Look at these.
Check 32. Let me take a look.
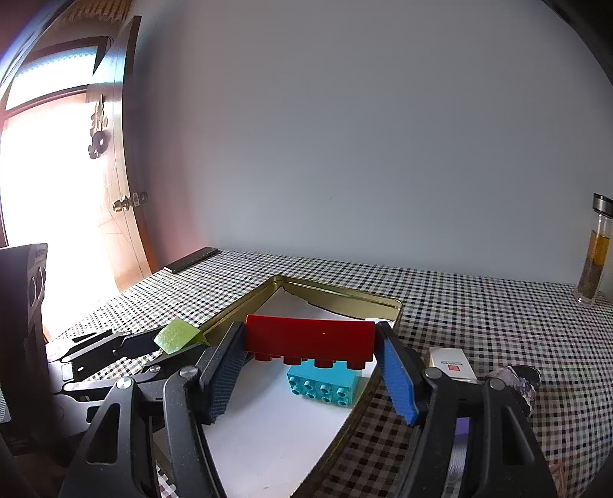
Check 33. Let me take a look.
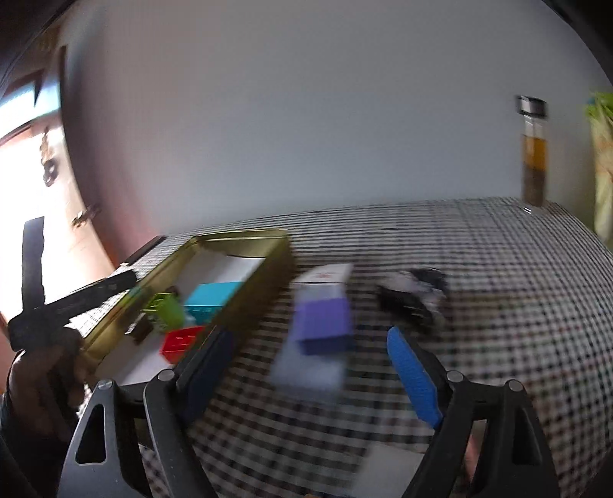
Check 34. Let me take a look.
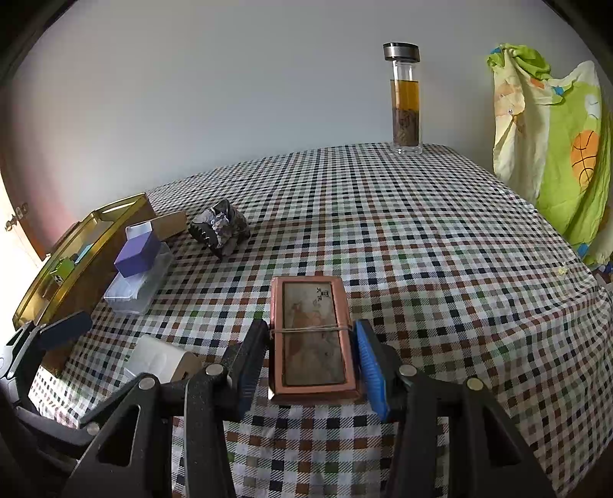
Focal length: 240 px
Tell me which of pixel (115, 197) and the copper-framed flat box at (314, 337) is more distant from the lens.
Pixel (115, 197).
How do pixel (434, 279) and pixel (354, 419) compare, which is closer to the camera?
Pixel (354, 419).
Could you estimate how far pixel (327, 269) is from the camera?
18.0 cm.
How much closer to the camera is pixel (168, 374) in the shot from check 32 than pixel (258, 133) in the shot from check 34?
30.4 cm.
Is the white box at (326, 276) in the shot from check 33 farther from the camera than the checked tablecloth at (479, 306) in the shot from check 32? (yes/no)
No.
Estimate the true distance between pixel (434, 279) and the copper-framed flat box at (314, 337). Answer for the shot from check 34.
10.4 cm.
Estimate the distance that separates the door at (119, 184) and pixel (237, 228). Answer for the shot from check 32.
62.1 cm.
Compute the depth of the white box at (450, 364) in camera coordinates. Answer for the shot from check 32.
17.3 cm.
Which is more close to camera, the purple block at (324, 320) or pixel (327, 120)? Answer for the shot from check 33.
The purple block at (324, 320).
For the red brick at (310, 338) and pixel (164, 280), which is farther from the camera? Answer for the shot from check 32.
Pixel (164, 280).
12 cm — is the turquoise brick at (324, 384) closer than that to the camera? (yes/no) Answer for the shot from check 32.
No.
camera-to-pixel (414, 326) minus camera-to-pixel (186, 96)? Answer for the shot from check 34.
-21.4 cm.
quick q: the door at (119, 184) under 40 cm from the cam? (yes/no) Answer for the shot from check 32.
No.
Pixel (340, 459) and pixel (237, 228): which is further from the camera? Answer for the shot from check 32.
Pixel (237, 228).
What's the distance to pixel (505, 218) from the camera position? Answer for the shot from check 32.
31.6 cm.
